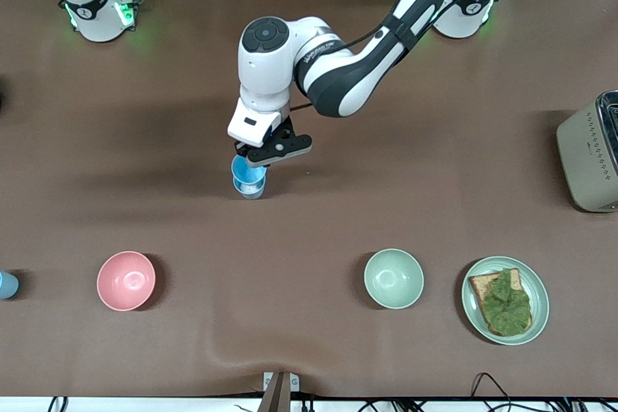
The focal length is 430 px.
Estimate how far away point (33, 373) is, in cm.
97.4
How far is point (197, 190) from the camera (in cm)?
111.3
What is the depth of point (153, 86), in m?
1.225
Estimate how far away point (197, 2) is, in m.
1.320
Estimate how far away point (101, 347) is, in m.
0.992
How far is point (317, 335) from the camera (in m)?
0.988
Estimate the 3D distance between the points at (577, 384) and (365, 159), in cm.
67.7
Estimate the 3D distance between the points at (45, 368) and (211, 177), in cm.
57.4
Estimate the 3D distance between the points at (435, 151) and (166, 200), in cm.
71.0
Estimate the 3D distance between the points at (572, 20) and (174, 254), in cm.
131.5
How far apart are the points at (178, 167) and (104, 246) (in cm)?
26.8
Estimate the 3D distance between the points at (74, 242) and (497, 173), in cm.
108.2
